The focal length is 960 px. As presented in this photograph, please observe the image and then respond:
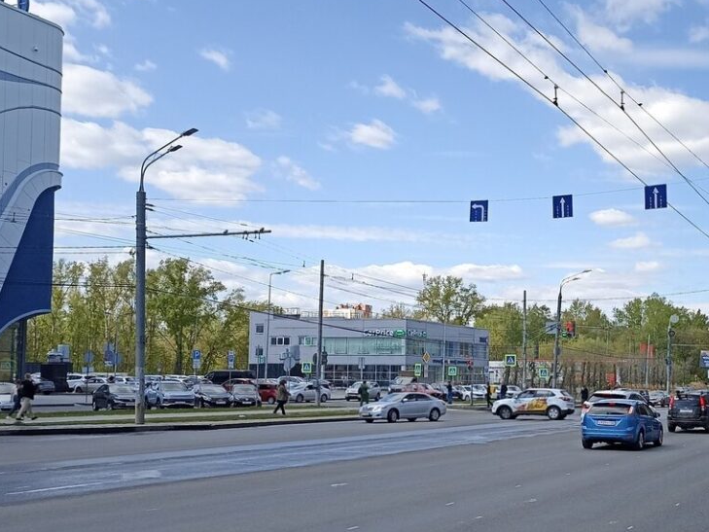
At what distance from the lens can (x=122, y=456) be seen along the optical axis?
22669mm

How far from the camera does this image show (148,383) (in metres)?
58.0

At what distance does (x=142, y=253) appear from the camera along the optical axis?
121 ft

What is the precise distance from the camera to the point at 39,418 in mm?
38423

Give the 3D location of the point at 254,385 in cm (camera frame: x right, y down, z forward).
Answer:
(-615, 736, 5962)

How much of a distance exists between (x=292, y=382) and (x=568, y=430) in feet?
123

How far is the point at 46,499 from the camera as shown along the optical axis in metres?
14.6

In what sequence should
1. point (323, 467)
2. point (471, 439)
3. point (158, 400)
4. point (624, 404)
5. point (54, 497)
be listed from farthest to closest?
point (158, 400)
point (471, 439)
point (624, 404)
point (323, 467)
point (54, 497)

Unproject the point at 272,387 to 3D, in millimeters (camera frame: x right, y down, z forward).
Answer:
(-5511, 8224, 65452)

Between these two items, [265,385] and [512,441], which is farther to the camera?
[265,385]

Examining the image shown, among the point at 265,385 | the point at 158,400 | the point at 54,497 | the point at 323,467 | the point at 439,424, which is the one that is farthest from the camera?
the point at 265,385

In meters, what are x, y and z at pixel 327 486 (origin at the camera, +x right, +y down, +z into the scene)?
(-0.47, 3.82, 16.74)

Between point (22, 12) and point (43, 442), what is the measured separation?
151ft

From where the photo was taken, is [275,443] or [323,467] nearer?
[323,467]

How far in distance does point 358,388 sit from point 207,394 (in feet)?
73.0

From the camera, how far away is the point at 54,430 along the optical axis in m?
32.5

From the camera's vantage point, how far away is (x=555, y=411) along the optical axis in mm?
49934

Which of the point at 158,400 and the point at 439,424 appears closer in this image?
the point at 439,424

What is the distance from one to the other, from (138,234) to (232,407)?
2031 centimetres

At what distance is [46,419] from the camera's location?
124ft

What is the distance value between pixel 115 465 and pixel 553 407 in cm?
3356

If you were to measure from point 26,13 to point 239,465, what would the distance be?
178ft

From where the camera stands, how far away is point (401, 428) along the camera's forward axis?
126 feet
